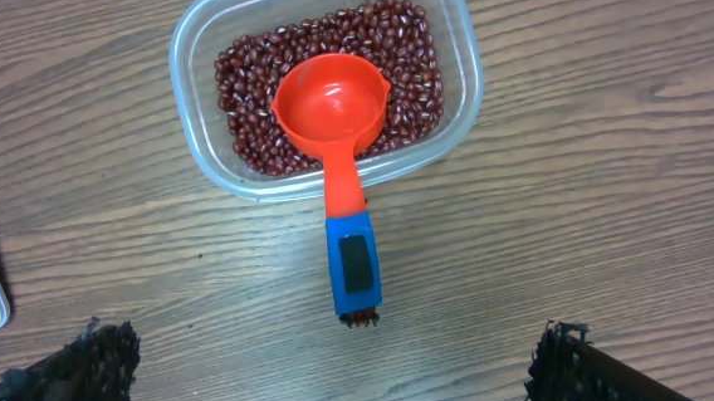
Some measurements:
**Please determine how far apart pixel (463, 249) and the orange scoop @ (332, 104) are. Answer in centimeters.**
13.5 centimetres.

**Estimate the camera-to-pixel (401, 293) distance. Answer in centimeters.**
29.0 centimetres.

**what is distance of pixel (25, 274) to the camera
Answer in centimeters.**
28.4 centimetres.

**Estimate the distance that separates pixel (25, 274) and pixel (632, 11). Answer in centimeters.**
46.9 centimetres.

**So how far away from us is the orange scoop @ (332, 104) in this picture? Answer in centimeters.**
25.3 centimetres.

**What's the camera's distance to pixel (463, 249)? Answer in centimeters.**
29.0 centimetres.

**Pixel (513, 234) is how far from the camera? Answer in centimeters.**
29.1 centimetres.

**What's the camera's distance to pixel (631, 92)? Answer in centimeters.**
28.9 centimetres.

